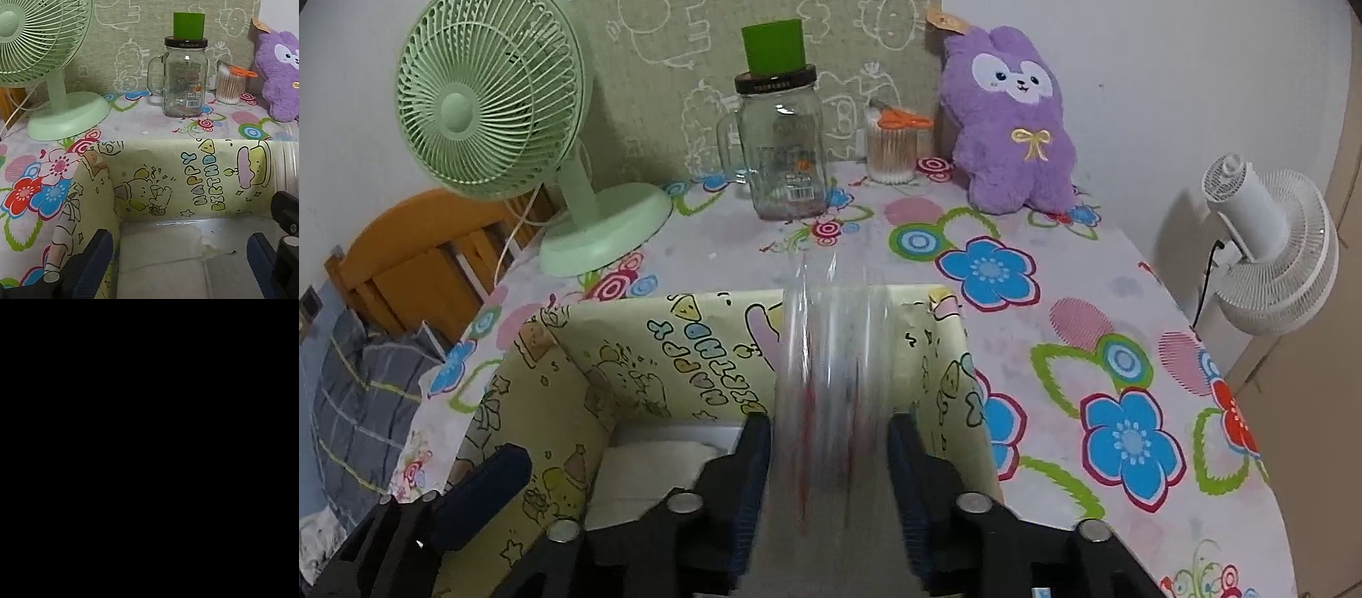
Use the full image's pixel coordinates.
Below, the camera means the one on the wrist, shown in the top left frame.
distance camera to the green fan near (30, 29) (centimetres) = 22.5
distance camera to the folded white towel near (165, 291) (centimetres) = 13.4
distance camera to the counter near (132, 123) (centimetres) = 39.5
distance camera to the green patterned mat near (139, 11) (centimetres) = 41.6
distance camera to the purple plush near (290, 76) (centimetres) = 36.5
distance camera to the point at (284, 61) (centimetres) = 37.0
